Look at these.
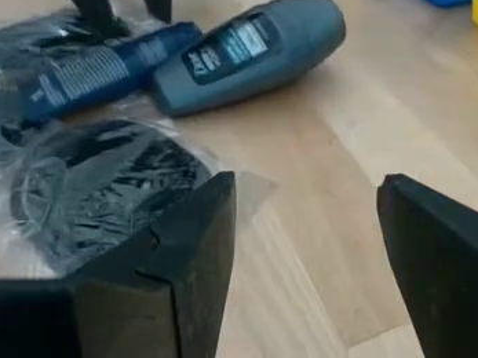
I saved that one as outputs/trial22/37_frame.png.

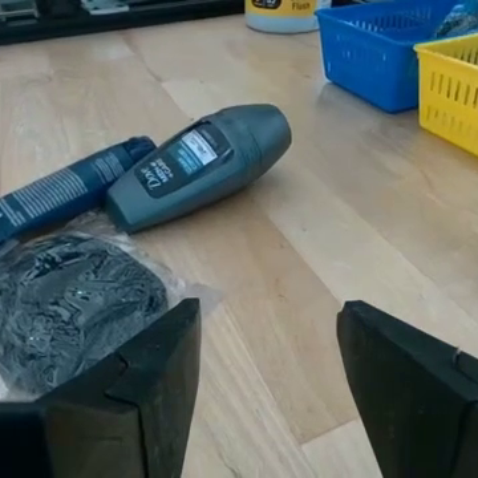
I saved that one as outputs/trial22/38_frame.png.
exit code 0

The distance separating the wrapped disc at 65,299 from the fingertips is 10.4 cm.
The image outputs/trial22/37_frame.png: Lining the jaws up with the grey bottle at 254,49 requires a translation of 1.6 cm left and 0.5 cm up.
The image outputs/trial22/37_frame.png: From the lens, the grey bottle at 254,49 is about 23.1 cm away.
